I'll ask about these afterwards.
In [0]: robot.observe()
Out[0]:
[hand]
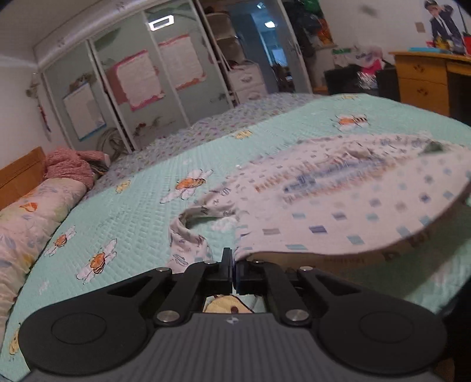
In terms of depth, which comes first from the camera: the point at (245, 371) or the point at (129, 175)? The point at (245, 371)
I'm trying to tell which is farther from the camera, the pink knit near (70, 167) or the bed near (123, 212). The pink knit
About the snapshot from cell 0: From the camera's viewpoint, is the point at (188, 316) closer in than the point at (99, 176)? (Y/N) Y
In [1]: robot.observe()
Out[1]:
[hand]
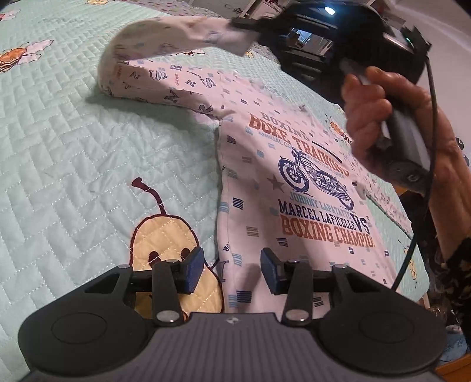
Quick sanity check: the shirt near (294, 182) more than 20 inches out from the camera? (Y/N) N
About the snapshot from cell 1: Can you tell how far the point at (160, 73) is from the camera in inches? 10.5 inches
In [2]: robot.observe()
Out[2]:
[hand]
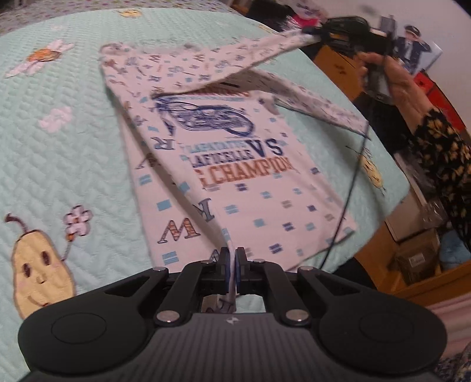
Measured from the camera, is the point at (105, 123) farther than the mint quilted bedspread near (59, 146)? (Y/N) Y
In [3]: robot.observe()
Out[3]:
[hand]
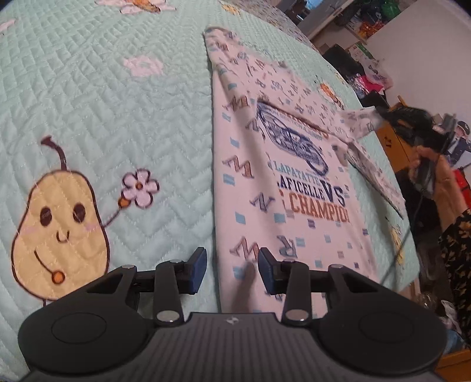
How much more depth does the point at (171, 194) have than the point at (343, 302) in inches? 4.2 inches
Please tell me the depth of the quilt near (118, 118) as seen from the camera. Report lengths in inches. 6.7 inches
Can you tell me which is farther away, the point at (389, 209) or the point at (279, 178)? The point at (389, 209)
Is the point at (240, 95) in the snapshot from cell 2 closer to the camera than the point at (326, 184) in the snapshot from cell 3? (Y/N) N
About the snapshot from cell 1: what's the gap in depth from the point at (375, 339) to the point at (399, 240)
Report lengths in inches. 15.6 inches
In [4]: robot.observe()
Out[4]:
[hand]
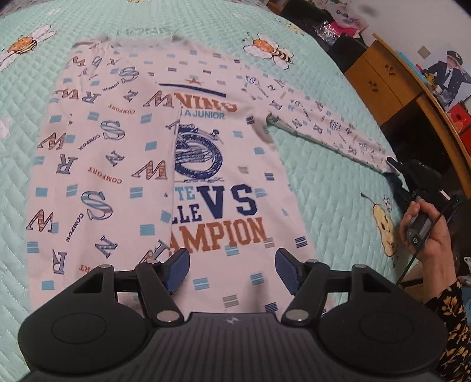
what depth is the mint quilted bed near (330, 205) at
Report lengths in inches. 10.6 inches
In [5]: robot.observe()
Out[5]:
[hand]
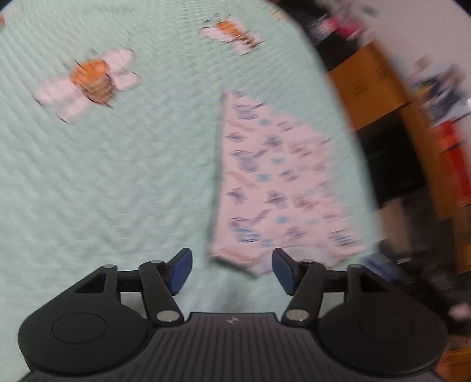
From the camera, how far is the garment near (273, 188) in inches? 10.3 inches
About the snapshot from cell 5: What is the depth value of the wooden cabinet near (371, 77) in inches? 32.7 inches
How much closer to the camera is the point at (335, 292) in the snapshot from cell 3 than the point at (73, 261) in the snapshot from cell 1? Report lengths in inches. 1.3 inches
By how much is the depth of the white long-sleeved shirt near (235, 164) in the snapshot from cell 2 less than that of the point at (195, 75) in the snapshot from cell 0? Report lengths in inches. 74.6 inches
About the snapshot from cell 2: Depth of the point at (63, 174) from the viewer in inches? 7.4 inches
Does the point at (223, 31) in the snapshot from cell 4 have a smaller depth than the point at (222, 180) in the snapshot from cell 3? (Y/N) N
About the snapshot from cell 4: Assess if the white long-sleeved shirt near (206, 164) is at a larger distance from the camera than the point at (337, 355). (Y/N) Y
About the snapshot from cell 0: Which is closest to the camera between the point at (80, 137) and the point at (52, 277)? The point at (52, 277)
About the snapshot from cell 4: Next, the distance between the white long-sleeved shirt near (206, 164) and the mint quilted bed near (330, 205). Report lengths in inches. 6.6 inches
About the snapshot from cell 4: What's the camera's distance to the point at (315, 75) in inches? 18.1 inches
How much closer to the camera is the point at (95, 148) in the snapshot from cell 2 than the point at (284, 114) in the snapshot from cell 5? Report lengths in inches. 4.3 inches
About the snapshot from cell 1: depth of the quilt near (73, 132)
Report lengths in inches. 5.9 inches
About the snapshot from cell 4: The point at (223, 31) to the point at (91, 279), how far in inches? 21.7 inches
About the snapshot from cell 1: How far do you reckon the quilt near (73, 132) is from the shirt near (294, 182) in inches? 10.3 inches
